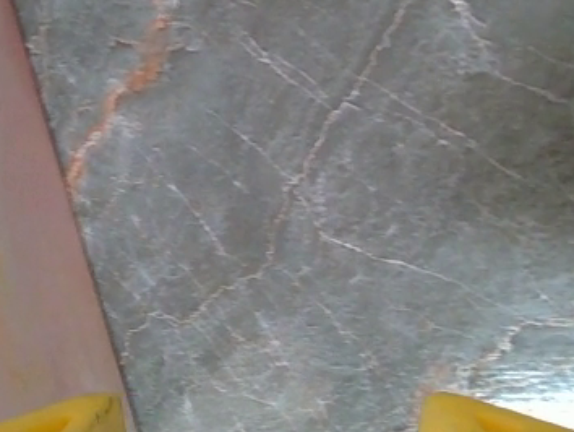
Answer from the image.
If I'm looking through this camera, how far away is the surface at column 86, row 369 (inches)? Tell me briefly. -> The surface at column 86, row 369 appears at a camera distance of 7.4 in.
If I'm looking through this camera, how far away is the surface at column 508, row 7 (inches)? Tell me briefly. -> The surface at column 508, row 7 appears at a camera distance of 3.8 in.
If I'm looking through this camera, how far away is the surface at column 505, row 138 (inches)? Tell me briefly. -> The surface at column 505, row 138 appears at a camera distance of 4.2 in.
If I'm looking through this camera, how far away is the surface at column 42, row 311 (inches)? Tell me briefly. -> The surface at column 42, row 311 appears at a camera distance of 6.7 in.
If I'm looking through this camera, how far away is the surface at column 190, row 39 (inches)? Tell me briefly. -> The surface at column 190, row 39 appears at a camera distance of 5.2 in.
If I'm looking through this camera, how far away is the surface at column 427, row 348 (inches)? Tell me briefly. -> The surface at column 427, row 348 appears at a camera distance of 5.2 in.
